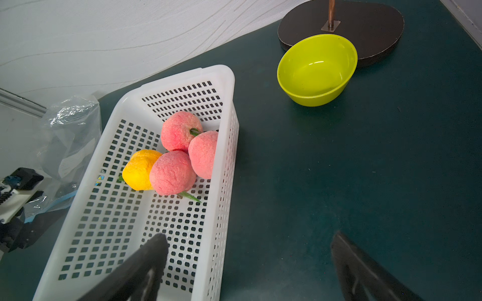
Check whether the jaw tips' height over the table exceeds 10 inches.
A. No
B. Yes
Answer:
A
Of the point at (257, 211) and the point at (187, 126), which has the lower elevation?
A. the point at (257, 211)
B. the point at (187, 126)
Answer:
A
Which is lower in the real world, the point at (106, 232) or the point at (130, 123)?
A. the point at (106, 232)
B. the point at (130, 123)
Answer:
A
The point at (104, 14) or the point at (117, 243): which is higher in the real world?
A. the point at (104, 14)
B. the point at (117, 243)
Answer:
A
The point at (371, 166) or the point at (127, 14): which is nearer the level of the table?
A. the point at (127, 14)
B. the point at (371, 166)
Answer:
B
